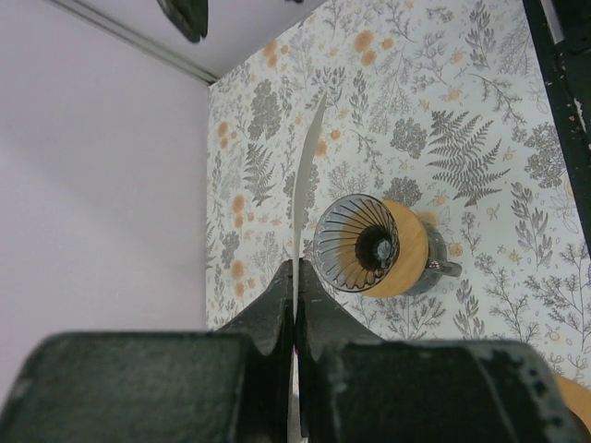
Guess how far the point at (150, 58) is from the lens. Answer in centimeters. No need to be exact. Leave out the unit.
88
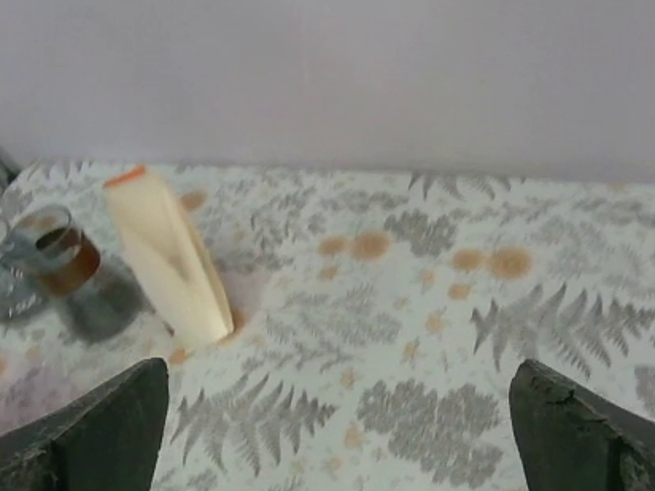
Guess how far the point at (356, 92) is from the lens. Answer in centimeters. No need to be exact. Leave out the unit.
68
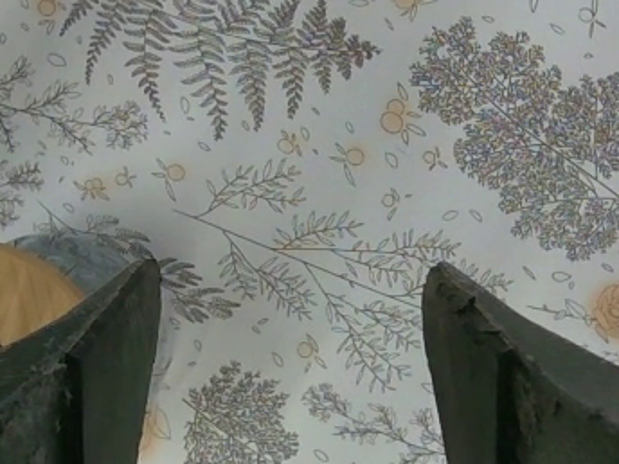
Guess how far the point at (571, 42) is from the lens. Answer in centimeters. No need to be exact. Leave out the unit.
33
